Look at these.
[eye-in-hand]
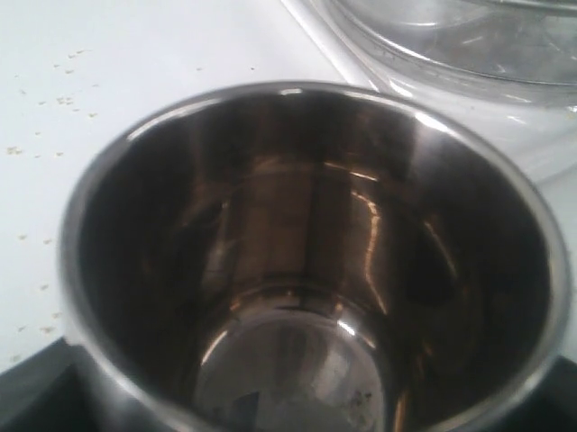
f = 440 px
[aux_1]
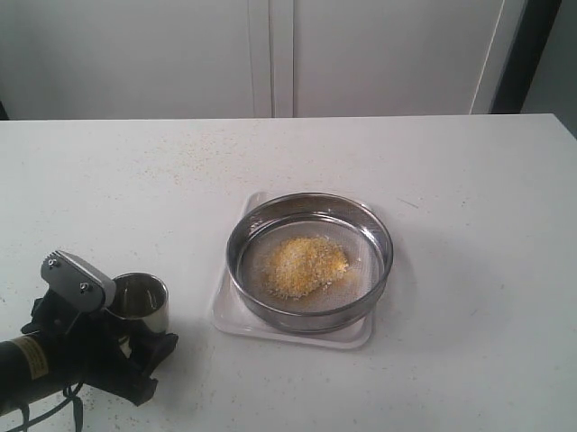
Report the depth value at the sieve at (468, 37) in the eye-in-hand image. 16.5 cm
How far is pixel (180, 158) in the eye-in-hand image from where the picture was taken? 9.8 cm
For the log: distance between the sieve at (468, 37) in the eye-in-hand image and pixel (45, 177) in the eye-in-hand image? 16.8 cm
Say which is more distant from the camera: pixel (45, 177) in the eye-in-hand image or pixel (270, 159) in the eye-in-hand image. pixel (45, 177) in the eye-in-hand image
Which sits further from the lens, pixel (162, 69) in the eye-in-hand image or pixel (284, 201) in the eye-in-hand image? pixel (162, 69) in the eye-in-hand image
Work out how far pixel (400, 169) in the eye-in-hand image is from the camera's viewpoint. 10.2 cm
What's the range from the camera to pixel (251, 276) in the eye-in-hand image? 12.7 cm
